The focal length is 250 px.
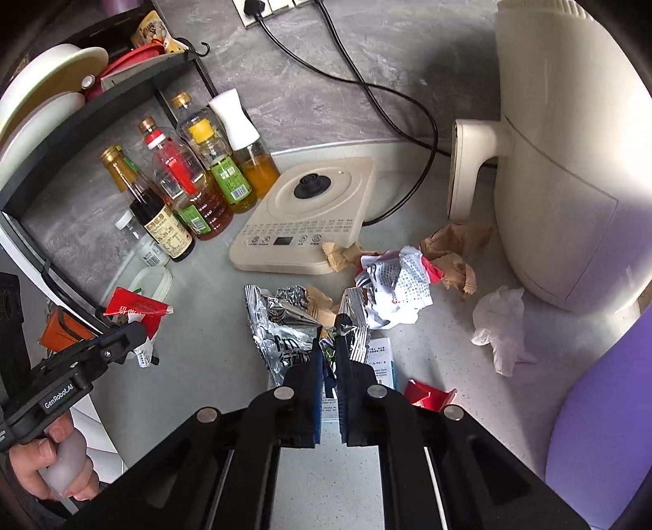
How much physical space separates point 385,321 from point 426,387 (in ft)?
0.213

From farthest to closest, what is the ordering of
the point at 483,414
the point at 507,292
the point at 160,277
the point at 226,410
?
1. the point at 160,277
2. the point at 226,410
3. the point at 507,292
4. the point at 483,414

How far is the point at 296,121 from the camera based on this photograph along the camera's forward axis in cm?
36.0

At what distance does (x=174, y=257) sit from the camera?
0.395 meters

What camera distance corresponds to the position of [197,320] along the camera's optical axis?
0.981 ft

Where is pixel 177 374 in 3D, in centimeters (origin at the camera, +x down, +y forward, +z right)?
(11.8, 25.5, -18.5)

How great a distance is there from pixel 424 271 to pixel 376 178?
234 mm

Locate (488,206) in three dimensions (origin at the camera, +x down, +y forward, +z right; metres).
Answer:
(-0.092, 0.259, 0.206)

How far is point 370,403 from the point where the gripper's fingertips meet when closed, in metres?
0.056

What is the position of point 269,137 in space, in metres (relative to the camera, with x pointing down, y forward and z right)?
(-0.263, 0.403, -0.104)

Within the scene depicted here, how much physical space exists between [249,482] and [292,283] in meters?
0.245

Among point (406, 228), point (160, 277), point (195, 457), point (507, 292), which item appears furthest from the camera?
point (160, 277)

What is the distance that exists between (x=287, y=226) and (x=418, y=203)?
172 mm

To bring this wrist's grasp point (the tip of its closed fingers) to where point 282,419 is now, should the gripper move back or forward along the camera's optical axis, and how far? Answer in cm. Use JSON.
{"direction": "back", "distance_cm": 5.9}

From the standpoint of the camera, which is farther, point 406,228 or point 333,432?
point 406,228

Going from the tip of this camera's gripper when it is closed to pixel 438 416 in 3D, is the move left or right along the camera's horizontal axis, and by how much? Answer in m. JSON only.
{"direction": "right", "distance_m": 0.036}

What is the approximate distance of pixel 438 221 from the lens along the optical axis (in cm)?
27.0

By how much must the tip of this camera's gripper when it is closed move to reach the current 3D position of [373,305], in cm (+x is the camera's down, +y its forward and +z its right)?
(-1.6, 6.4, 3.6)

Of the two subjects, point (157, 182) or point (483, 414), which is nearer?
point (483, 414)

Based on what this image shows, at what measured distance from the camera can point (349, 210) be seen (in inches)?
11.32

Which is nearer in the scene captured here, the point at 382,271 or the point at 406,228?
the point at 382,271

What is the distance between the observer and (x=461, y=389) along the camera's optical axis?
0.163 meters

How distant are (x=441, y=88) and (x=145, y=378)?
56.6cm

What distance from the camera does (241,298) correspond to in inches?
11.65

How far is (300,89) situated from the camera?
0.305 metres

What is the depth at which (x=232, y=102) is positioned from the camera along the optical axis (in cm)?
29.0

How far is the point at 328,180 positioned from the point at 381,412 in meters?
0.329
